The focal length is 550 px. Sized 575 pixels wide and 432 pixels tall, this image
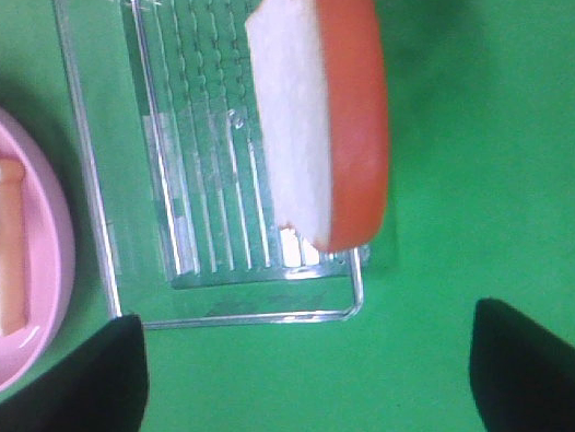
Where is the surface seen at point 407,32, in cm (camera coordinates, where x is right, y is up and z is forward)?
(6.0, 9.2, 27.2)

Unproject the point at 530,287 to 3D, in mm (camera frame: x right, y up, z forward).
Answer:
(122, -36, 274)

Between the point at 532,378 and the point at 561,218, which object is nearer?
the point at 532,378

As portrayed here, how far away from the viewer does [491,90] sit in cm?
26.6

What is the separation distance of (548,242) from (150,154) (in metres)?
0.220

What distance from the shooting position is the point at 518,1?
0.842 feet

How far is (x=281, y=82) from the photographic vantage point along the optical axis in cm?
23.0

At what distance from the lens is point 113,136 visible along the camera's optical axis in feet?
0.982

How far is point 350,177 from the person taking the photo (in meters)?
0.167

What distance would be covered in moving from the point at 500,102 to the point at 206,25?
16.1 centimetres

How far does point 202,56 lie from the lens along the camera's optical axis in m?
0.303

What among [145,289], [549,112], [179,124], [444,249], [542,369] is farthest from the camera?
[145,289]

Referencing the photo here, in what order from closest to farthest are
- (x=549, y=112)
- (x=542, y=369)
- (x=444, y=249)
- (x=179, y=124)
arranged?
(x=542, y=369), (x=549, y=112), (x=444, y=249), (x=179, y=124)

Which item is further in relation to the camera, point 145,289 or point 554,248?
point 145,289

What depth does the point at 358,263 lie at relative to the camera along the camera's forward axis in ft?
0.842

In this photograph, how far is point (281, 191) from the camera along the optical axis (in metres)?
0.265

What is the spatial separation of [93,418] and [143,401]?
0.026 m

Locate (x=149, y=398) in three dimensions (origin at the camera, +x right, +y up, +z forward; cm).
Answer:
(-8.7, -11.5, 35.0)

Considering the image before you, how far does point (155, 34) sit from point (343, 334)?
0.653 ft

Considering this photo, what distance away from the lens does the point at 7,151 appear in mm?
338

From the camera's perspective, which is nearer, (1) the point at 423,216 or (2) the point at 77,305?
(1) the point at 423,216

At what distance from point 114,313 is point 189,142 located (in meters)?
0.102

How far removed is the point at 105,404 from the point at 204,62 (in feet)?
0.778
